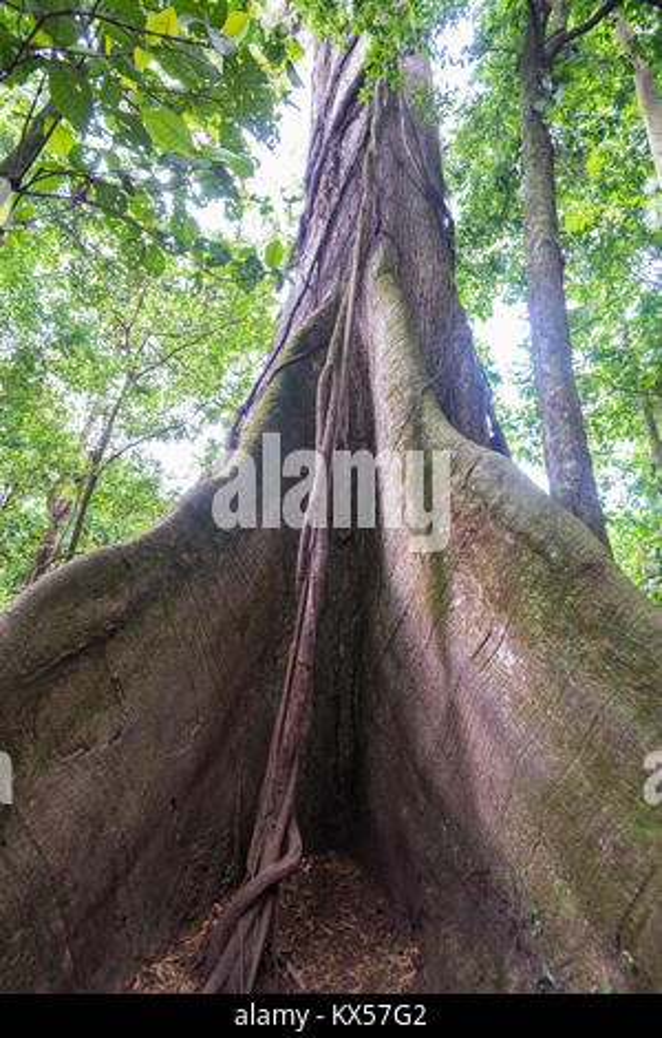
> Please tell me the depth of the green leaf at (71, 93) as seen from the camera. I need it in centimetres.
110.7 centimetres.
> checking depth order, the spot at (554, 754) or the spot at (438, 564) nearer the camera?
The spot at (554, 754).
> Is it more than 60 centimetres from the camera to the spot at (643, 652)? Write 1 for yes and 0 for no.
1
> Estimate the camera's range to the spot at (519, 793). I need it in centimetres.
120.6 centimetres.
